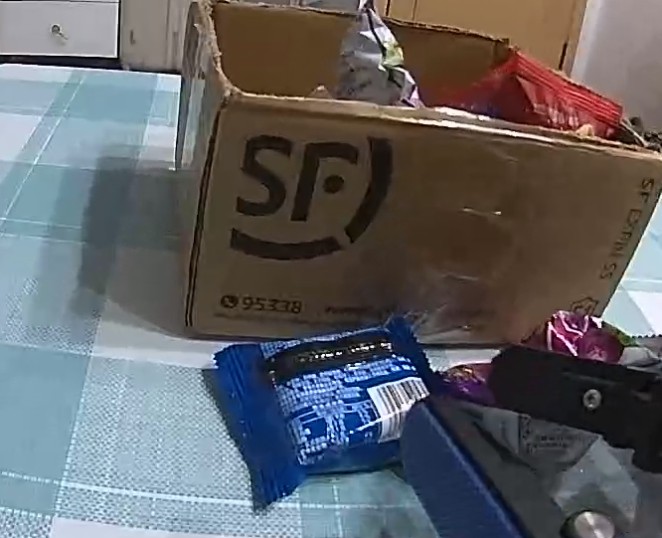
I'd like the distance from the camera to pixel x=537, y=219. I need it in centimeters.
Its depth is about 27.1 centimeters.
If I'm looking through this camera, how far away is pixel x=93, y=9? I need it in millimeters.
Close to 1530 millimeters.
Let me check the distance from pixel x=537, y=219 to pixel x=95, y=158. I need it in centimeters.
Around 29.4 centimeters, point to point.
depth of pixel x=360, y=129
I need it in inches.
The camera is 9.0 inches from pixel x=360, y=129.
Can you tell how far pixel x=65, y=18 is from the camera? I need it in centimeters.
152.2 centimeters from the camera.
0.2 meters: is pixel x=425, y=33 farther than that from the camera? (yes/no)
yes
